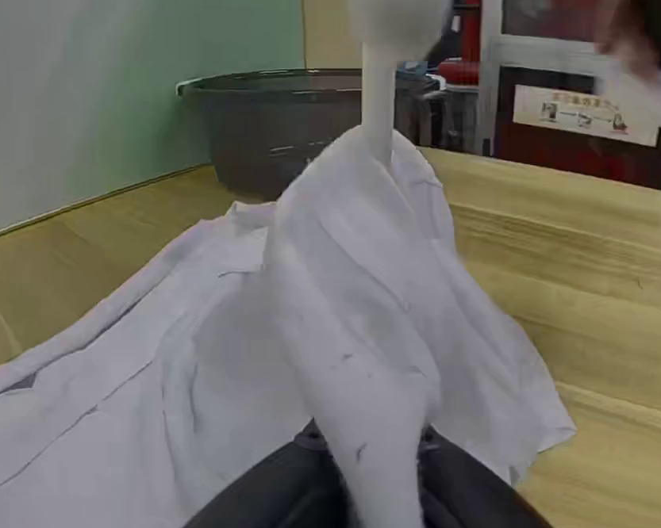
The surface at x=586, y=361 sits 28.4 cm from the camera.
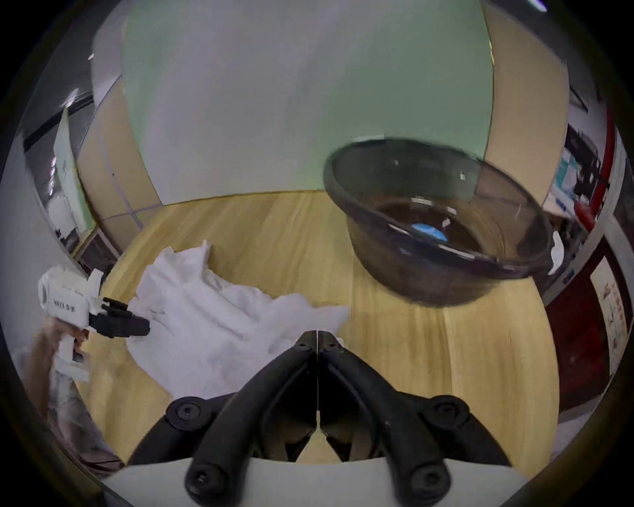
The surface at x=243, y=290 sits 27.3 cm from the camera.
